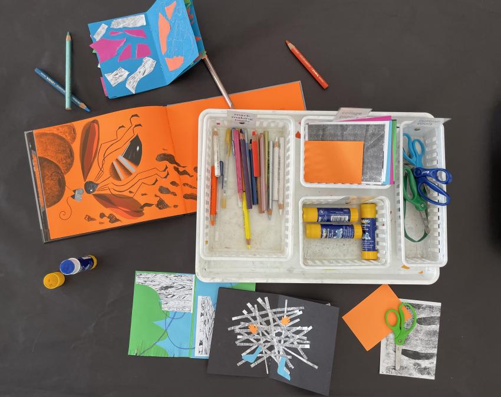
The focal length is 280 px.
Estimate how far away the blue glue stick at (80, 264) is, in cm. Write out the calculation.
Edge pixels: (59, 269), (97, 260)
Physical size across the line of sight ≈ 9.9 cm
Size in pixels = √((97 - 59)² + (269 - 260)²) = 39 px
Distance from the camera = focal length × physical size / size in pixels = 280 × 9.9 / 39 = 71.1 cm
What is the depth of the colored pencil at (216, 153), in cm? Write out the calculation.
Edge pixels: (215, 129), (217, 177)
Physical size across the line of sight ≈ 12.7 cm
Size in pixels = √((217 - 215)² + (177 - 129)²) = 48 px
Distance from the camera = focal length × physical size / size in pixels = 280 × 12.7 / 48 = 74.1 cm
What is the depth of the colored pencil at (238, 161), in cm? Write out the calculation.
Edge pixels: (234, 128), (241, 202)
Physical size across the line of sight ≈ 19.2 cm
Size in pixels = √((241 - 234)² + (202 - 128)²) = 74 px
Distance from the camera = focal length × physical size / size in pixels = 280 × 19.2 / 74 = 72.6 cm
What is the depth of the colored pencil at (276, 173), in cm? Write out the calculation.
Edge pixels: (276, 139), (275, 200)
Physical size across the line of sight ≈ 16.1 cm
Size in pixels = √((276 - 275)² + (200 - 139)²) = 61 px
Distance from the camera = focal length × physical size / size in pixels = 280 × 16.1 / 61 = 73.9 cm
